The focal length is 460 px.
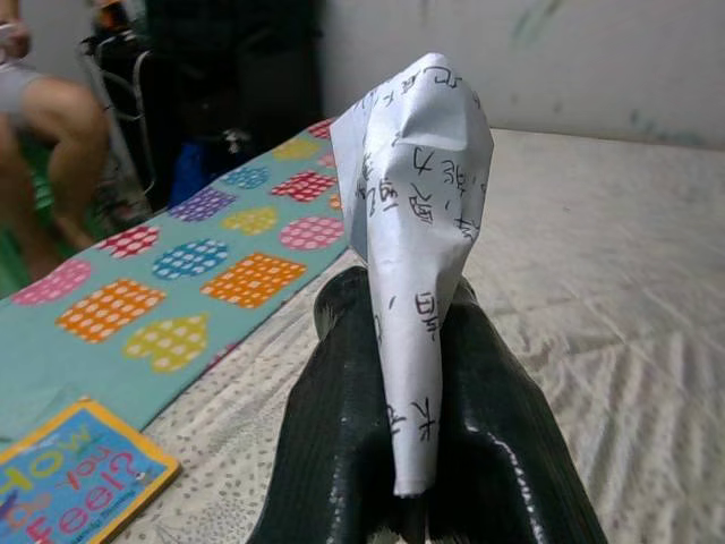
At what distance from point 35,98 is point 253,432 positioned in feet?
3.13

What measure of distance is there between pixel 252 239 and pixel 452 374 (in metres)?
0.88

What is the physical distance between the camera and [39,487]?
0.48m

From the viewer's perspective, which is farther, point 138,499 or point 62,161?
point 62,161

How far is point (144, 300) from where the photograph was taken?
765mm

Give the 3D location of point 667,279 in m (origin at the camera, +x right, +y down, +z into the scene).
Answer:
(0.468, 0.014, 0.701)

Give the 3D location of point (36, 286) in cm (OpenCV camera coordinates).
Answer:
(-59.4, 2.8, 82.8)

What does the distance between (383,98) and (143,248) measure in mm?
937

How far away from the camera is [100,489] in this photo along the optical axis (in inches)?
18.78

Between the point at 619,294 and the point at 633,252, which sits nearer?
the point at 619,294

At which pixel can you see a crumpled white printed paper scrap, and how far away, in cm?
[418,226], 6.5 cm

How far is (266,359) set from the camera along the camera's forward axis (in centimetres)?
62.7

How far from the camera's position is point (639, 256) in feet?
2.48

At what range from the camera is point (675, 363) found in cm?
56.4

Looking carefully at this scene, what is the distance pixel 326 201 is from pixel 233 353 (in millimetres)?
468

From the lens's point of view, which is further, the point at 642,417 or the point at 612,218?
the point at 612,218

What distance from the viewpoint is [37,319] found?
2.452ft

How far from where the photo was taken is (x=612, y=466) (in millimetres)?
460
